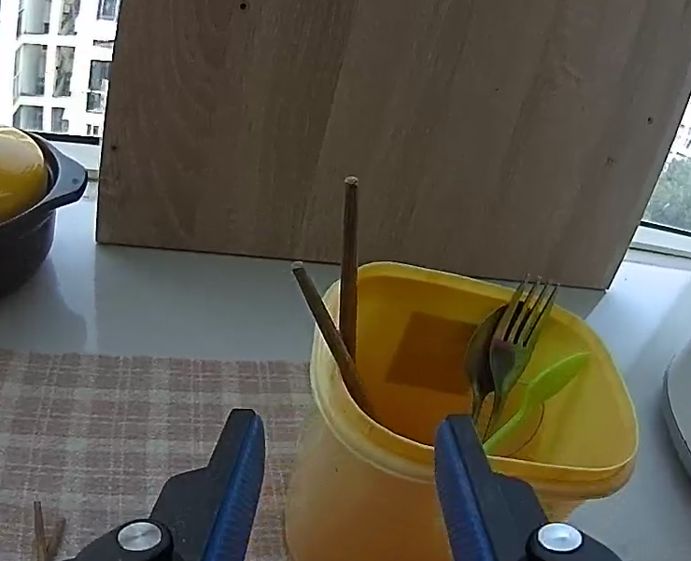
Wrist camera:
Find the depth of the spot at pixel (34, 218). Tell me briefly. The spot at pixel (34, 218) lies at roughly 0.337 m from the camera.
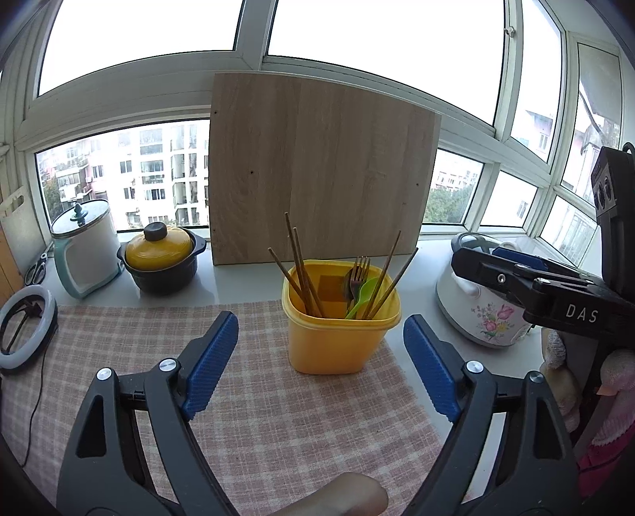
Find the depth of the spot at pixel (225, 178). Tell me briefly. The spot at pixel (225, 178) lies at roughly 0.446 m from the camera.
